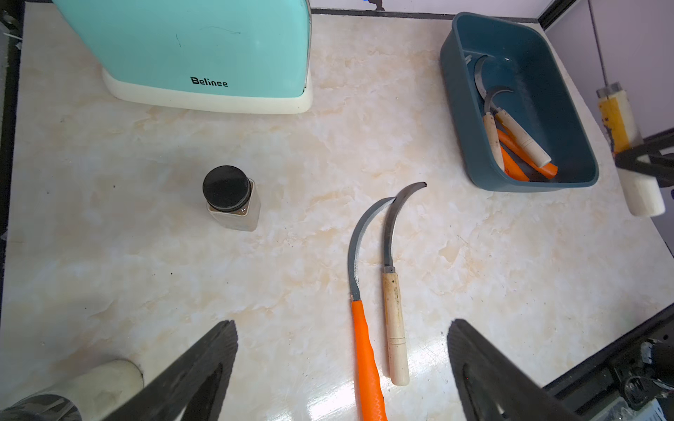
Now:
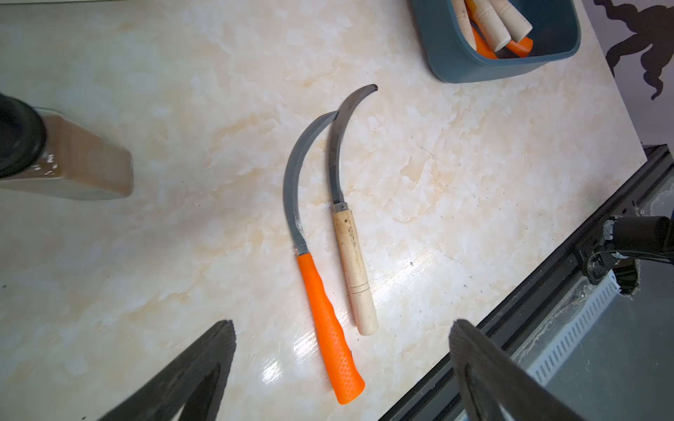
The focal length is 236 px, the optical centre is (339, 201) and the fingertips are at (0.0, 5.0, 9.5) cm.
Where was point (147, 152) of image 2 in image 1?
[269, 204]
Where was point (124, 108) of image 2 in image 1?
[263, 175]
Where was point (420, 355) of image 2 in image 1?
out of view
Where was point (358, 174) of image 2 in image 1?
[405, 246]
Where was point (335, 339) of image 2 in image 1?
[372, 380]
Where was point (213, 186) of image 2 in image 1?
[303, 235]
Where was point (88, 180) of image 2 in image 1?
[247, 219]
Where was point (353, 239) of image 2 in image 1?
[397, 297]
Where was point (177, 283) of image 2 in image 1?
[267, 299]
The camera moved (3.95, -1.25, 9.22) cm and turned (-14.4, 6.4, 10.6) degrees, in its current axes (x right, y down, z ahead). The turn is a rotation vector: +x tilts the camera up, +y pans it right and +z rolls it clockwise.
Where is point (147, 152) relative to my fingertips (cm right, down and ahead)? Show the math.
Match in image 1: (269, 204)
Lens distortion: small
Corrected for the turn = (269, 204) rotated by (14.4, -6.4, -10.6) degrees = (233, 159)
Parallax in x = 233 - 147 = 86 px
Pixels from centre = 233 - 339 = -106 px
Depth = (focal length × move right - pixels from centre × move ahead) / parallax = (236 × 3.95 - (-106) × 9.22) / 86 = (932.2 - (-977.32)) / 86 = 1909.52 / 86 = 22.2 cm
Right of the camera ≈ -18.1 cm
Down from the camera ≈ -4.3 cm
From the fingertips = (right, down, depth) - fingertips = (-18.1, -4.3, 22.2) - (0.0, 5.0, 9.5) = (-18.1, -9.3, 12.7) cm
Would the fingertips close on that exact spot? no
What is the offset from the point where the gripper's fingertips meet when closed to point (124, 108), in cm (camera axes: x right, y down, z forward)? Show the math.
Match in image 1: (263, 175)
Lens distortion: small
Corrected for the turn = (263, 175) rotated by (14.4, -6.4, -10.6) degrees = (218, 129)
Parallax in x = 218 - 124 = 94 px
Pixels from centre = 218 - 339 = -121 px
Depth = (focal length × move right - pixels from centre × move ahead) / parallax = (236 × 3.95 - (-121) × 9.22) / 94 = (932.2 - (-1115.62)) / 94 = 2047.82 / 94 = 21.8 cm
Right of the camera ≈ -20.0 cm
Down from the camera ≈ -8.0 cm
From the fingertips = (right, down, depth) - fingertips = (-20.0, -8.0, 21.8) - (0.0, 5.0, 9.5) = (-20.0, -13.0, 12.3) cm
Would the fingertips close on that exact spot? no
